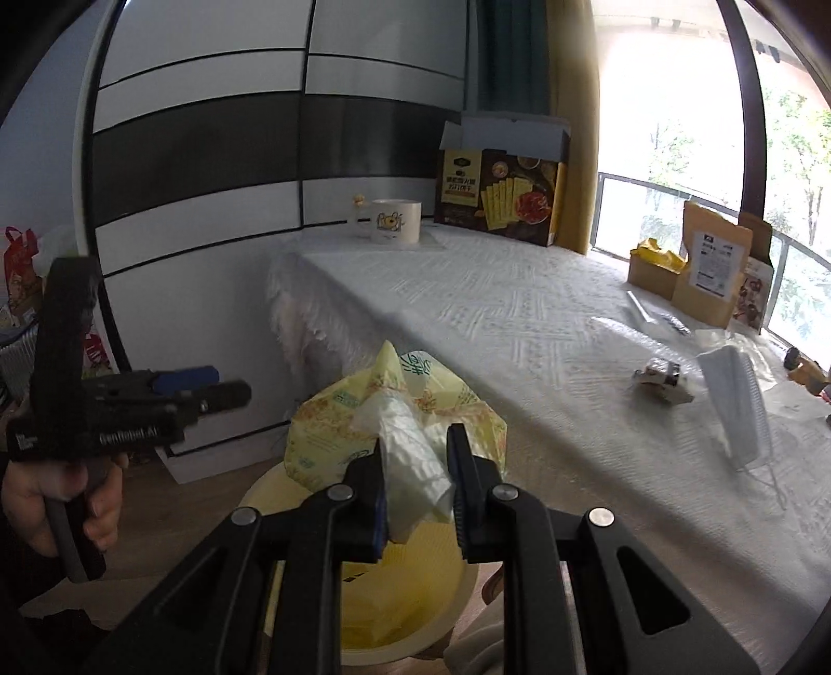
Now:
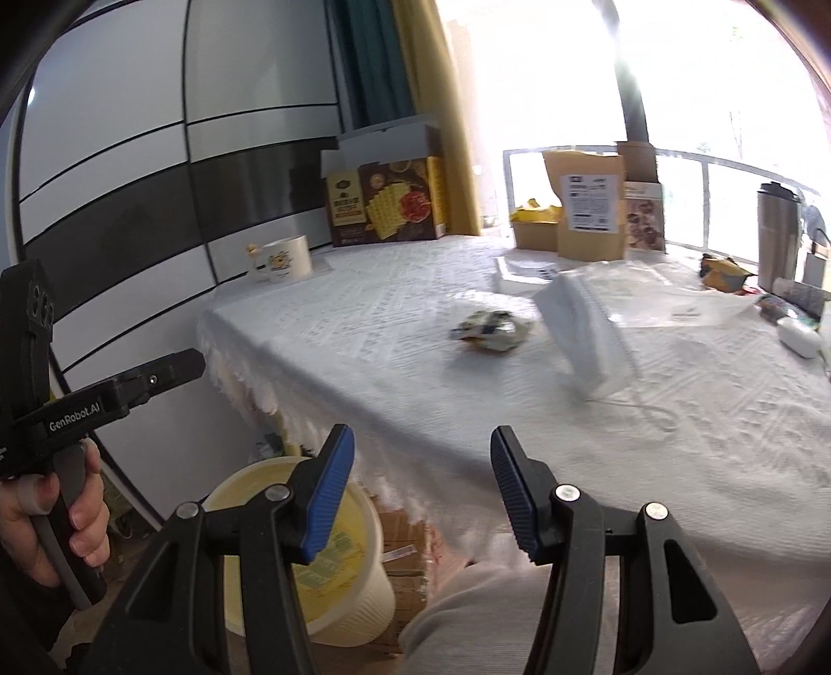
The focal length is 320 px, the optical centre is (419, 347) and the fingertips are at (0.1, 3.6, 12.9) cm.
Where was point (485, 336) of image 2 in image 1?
[667, 386]
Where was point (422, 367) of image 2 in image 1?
[603, 401]
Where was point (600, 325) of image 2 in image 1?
[756, 405]
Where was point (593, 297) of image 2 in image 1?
[753, 377]
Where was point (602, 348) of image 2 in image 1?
[758, 427]
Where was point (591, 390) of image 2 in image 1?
[745, 463]
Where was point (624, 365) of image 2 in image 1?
[763, 446]
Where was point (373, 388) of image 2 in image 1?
[561, 414]
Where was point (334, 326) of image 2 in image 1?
[478, 319]
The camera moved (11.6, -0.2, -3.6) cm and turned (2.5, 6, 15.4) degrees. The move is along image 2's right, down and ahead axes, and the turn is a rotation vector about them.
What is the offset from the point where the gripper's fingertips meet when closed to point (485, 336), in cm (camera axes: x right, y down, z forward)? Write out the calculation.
In image 1: (667, 386)
Lens distortion: too large to triangulate
Depth by eye ≈ 23.4 cm
Right of the camera = (x - centre x) * depth / focal length = (485 - 419) * 23.4 / 320 = 4.8 cm
Down from the camera = (y - centre y) * depth / focal length = (336 - 347) * 23.4 / 320 = -0.8 cm
Offset = (right, down, depth) - fingertips = (4.8, -0.8, 23.4) - (0.1, 3.6, 12.9) = (4.7, -4.4, 10.5) cm
Between the fingers? no
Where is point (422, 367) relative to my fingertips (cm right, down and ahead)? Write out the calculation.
In image 1: (603, 401)
Lens distortion: too large to triangulate
Depth by eye ≈ 24.9 cm
Right of the camera = (x - centre x) * depth / focal length = (422 - 419) * 24.9 / 320 = 0.2 cm
Down from the camera = (y - centre y) * depth / focal length = (367 - 347) * 24.9 / 320 = 1.6 cm
Offset = (right, down, depth) - fingertips = (0.2, 1.6, 24.9) - (0.1, 3.6, 12.9) = (0.1, -2.0, 12.0) cm
Between the fingers? no
